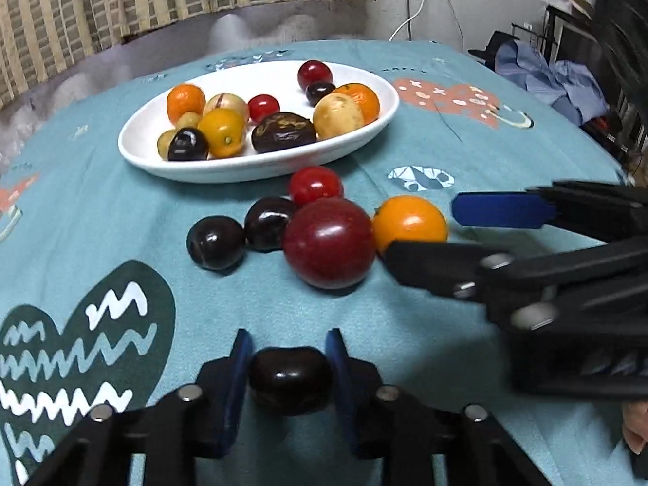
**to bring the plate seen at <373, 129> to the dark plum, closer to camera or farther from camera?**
Closer

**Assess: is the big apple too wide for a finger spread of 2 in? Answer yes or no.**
No

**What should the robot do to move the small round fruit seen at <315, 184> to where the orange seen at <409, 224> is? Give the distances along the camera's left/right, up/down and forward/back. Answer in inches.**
Right by 1.6 in, down by 1.0 in and back by 1.1 in

